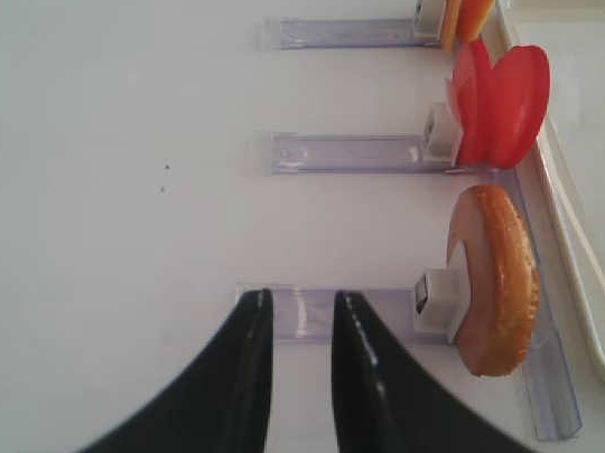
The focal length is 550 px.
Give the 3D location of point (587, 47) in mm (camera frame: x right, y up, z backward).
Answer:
(237, 149, -452)

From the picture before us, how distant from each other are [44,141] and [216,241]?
166 mm

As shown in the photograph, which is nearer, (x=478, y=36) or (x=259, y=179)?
(x=259, y=179)

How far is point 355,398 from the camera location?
0.089 metres

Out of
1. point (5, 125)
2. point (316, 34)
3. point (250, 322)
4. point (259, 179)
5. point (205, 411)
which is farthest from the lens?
point (316, 34)

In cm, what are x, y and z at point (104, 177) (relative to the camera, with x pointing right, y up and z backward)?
(-14.3, 3.6, -39.7)

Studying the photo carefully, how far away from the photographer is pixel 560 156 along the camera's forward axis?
0.395 meters

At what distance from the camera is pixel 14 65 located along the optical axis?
462 millimetres

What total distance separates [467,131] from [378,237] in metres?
0.089

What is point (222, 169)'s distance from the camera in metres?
0.398

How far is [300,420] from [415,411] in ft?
0.805

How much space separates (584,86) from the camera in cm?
43.0

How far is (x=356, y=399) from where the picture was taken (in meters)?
0.089

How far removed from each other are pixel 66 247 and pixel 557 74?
393mm

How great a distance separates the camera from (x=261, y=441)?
0.346 feet

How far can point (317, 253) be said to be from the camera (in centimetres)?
36.0

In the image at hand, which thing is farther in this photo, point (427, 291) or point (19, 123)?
point (19, 123)

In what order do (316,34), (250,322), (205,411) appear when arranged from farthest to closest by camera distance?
(316,34) → (250,322) → (205,411)

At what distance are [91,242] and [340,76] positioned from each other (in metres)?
0.231

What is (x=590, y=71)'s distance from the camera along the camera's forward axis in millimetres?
438

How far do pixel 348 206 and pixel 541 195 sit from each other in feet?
0.429

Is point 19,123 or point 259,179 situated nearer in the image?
point 259,179

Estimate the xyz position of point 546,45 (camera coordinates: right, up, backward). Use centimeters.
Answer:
(20.4, 15.2, -45.6)
